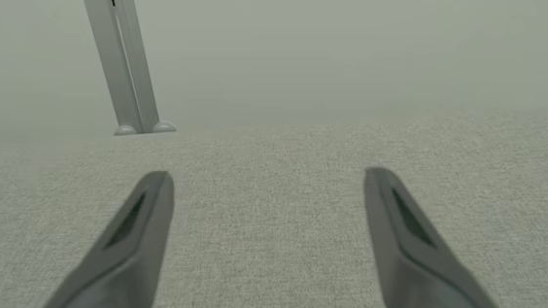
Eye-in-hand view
How much further from the lens than the point at (30, 226) is the point at (228, 74) (inches)? Return JSON.
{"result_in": 16.6}

what depth is the point at (435, 5) at
(Unit: inches) Return JSON.
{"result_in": 27.7}

How long would a straight line from the point at (99, 91) to the point at (331, 74) be (inches)? Return JSON.
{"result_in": 14.9}

Need to know if the point at (526, 32) is further from the camera than the point at (23, 230). Return JSON.
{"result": true}

how about the point at (331, 74), is it farther than 20 inches from the camera
Return JSON.
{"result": true}

What distance separates the point at (526, 32) from the point at (30, 226) (inches)? Return JSON.
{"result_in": 27.9}

Kindly provide the distance between the point at (23, 230) and the point at (435, 5). (Unit: inches) Return JSON.
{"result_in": 24.3}

How far back from the lens is the point at (99, 91) (inches)? Return JSON.
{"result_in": 30.6}

